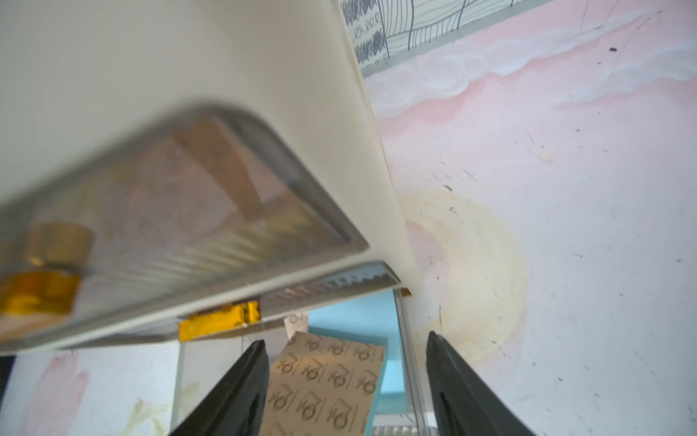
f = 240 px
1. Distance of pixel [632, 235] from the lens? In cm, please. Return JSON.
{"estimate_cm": 18.9}
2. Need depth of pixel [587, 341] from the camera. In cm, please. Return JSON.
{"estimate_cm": 17.6}
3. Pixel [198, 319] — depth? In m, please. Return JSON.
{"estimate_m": 0.123}
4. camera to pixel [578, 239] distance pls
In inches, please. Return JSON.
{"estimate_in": 7.9}
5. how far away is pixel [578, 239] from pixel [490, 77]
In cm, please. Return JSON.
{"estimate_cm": 18.6}
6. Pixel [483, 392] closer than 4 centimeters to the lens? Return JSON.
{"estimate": false}
